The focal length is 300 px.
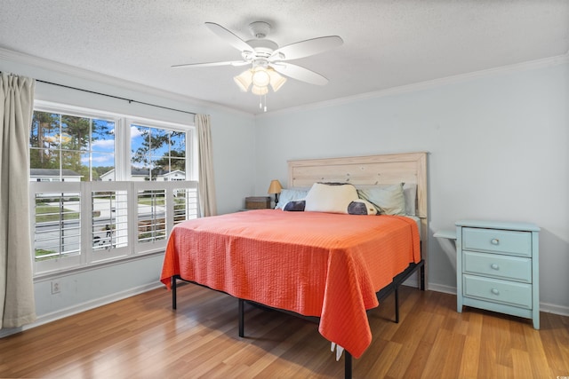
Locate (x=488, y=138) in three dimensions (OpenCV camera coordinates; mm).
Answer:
(2042, -507, 3031)

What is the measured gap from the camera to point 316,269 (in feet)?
6.13

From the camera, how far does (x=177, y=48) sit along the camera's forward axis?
2445 millimetres

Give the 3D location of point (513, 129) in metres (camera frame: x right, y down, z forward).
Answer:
(2.20, -0.58, 2.91)

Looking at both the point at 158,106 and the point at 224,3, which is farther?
the point at 158,106

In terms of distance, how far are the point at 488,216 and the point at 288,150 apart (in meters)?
2.64

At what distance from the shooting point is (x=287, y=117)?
4555 mm

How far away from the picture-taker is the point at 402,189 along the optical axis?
11.0 ft

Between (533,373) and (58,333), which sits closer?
(533,373)

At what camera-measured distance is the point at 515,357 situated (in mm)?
2021

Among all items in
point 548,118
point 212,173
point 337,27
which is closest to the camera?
point 337,27

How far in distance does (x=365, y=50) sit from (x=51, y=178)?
3034 millimetres

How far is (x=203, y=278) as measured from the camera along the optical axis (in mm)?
2559

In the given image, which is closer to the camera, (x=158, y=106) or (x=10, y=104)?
(x=10, y=104)

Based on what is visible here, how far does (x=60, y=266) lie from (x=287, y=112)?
130 inches

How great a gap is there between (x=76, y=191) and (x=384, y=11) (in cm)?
300

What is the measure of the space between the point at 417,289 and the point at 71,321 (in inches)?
135

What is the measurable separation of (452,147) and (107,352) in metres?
3.61

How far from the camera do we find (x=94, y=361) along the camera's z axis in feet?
6.70

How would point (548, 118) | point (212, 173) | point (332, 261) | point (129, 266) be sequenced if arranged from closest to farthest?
point (332, 261), point (548, 118), point (129, 266), point (212, 173)

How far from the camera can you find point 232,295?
2322mm

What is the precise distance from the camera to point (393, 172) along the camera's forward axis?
355 cm

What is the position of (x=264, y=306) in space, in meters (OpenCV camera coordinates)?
(-0.14, 0.83, 2.15)
